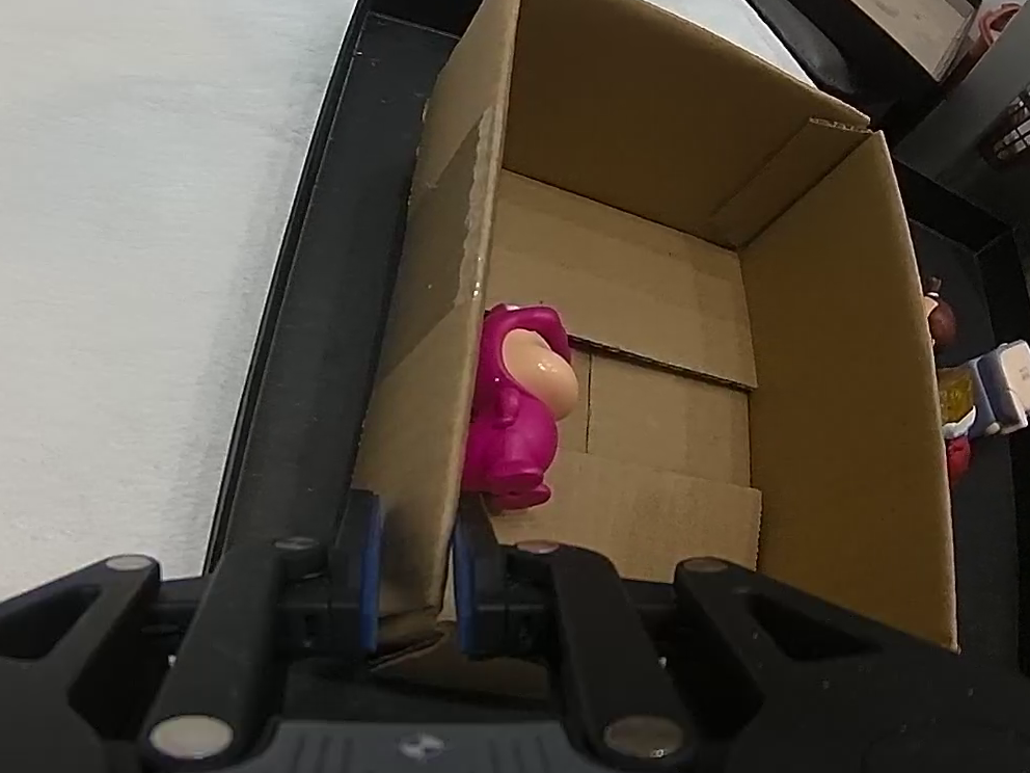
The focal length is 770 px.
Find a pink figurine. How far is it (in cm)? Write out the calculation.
Location: (519, 408)
Opposite edges: (508, 510), (536, 304)
Apparent span = √((536 - 508)² + (510 - 304)²) = 208 px
True span ≈ 6.1 cm
Depth = focal length × true span / apparent span = 770 × 6.1 / 208 = 22.6 cm
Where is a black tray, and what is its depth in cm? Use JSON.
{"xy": [314, 256], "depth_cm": 25.8}
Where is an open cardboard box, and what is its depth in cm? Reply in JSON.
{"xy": [831, 361], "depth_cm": 23.4}
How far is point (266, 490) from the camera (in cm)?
21.8
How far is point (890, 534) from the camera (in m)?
0.189
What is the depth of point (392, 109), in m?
0.299
